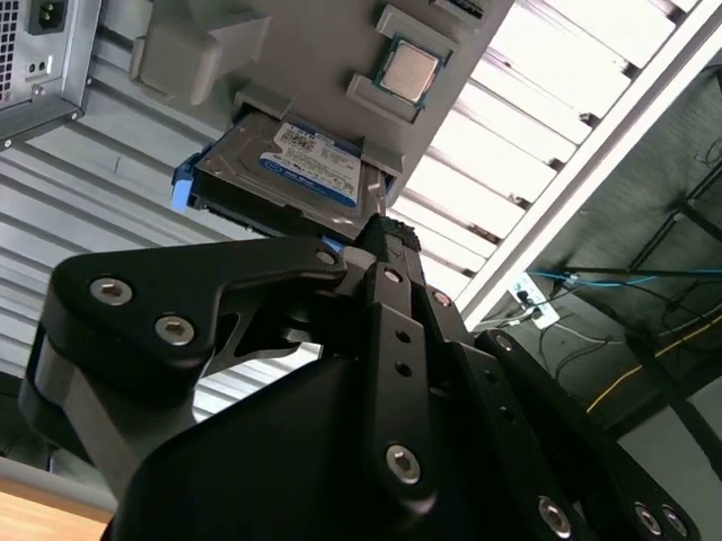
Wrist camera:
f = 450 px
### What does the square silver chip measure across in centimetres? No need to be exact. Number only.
3

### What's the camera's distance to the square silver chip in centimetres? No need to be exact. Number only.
31

